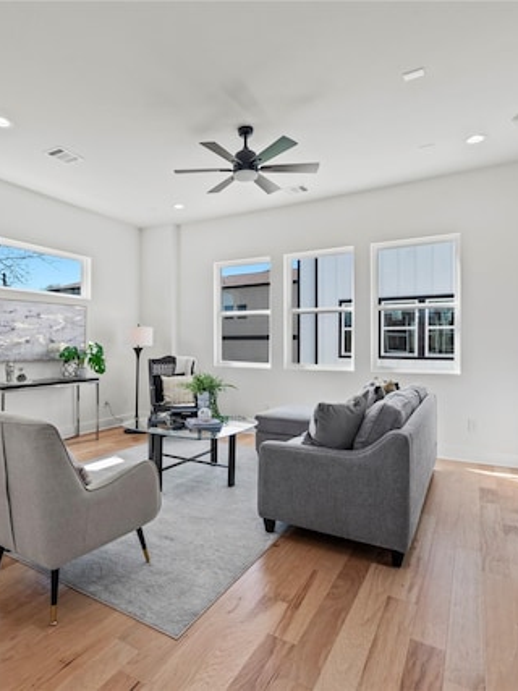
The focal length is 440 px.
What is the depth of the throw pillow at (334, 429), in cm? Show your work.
Edge pixels: (343, 402), (327, 448)
True size ≈ 29.4 cm
Size in pixels = √((343 - 327)² + (448 - 402)²) = 49 px
Depth = focal length · true size / size in pixels = 440 · 29.4 / 49 = 264.0 cm
